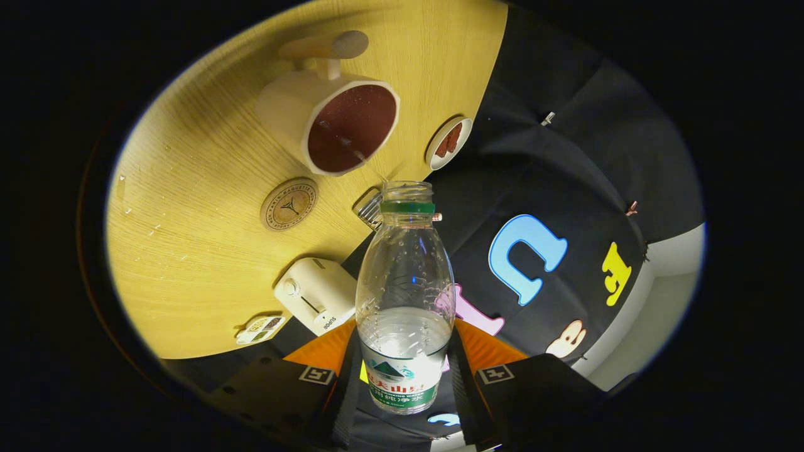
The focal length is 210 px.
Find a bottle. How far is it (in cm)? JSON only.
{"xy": [405, 301], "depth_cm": 9.9}
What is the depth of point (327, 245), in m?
0.439
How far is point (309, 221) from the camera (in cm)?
31.8
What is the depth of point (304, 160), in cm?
10.5
